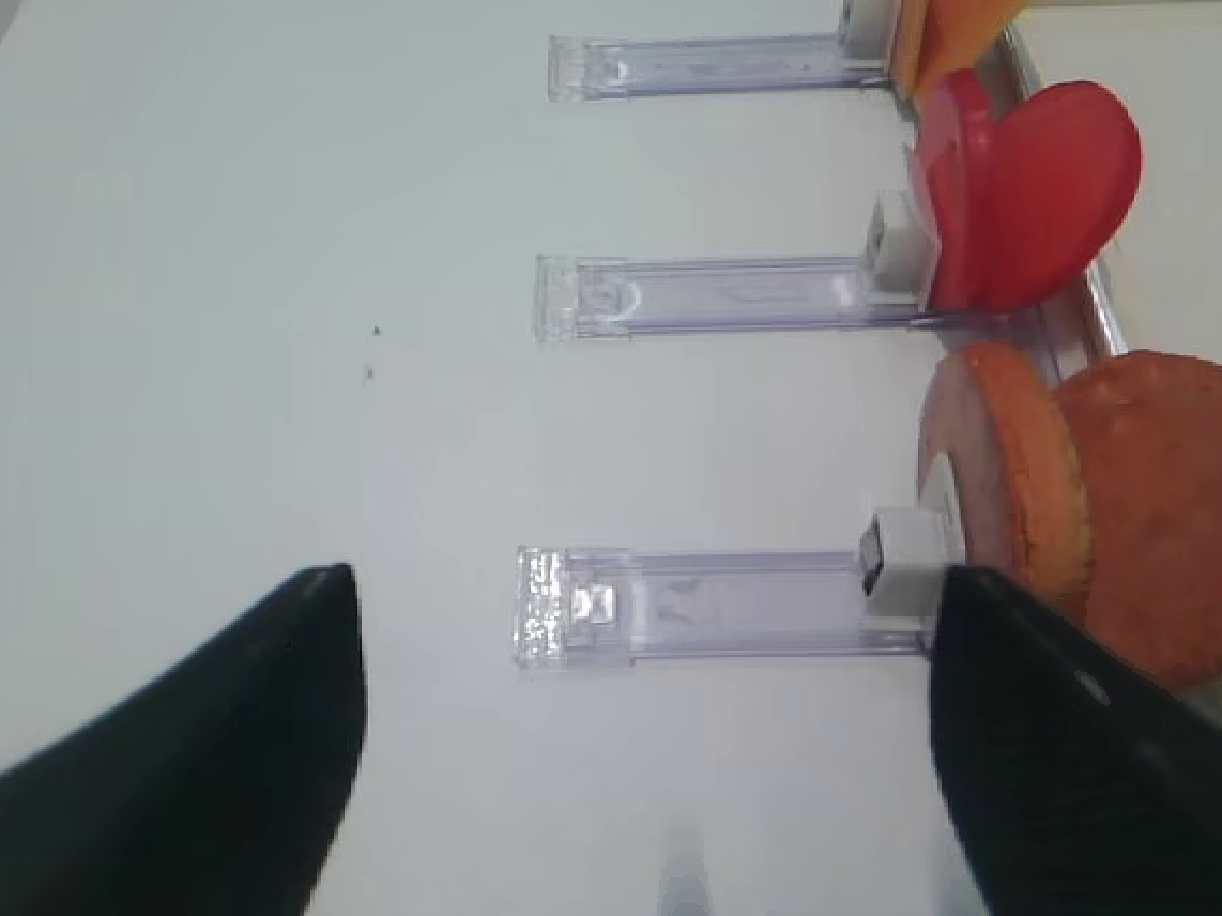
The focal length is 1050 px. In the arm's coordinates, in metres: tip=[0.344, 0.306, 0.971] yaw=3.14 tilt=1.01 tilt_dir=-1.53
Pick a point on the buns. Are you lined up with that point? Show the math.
Buns: pixel (1150, 508)
Where the gripper would land if lowered vertically: (698, 913)
Offset right in the image ≈ 0.126 m
Offset up in the image ≈ 0.084 m
Image right, in the arm's axes = (cos(yaw), sin(yaw)) = (cos(3.14), sin(3.14)) = (-1.000, 0.002)
Image up, in the arm's axes = (-sin(yaw), cos(yaw)) = (-0.002, -1.000)
Move = offset right × image right + offset up × image up = 0.126 × (-1.000, 0.002) + 0.084 × (-0.002, -1.000) = (-0.126, -0.084) m
Target = tip + move = (0.344, 0.306) + (-0.126, -0.084) = (0.218, 0.222) m
Length of the move = √((-0.126)² + (-0.084)²) = 0.151 m
Lined up (within 0.02 m)? 0.151 ≥ 0.02, so no
